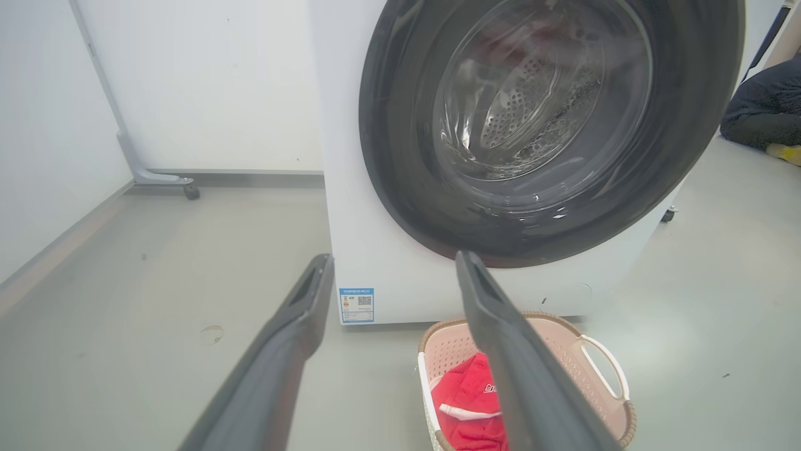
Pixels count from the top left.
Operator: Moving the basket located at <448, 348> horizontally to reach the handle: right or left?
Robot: right
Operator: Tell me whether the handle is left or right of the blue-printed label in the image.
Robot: right
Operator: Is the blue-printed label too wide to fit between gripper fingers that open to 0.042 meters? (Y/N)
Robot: Y
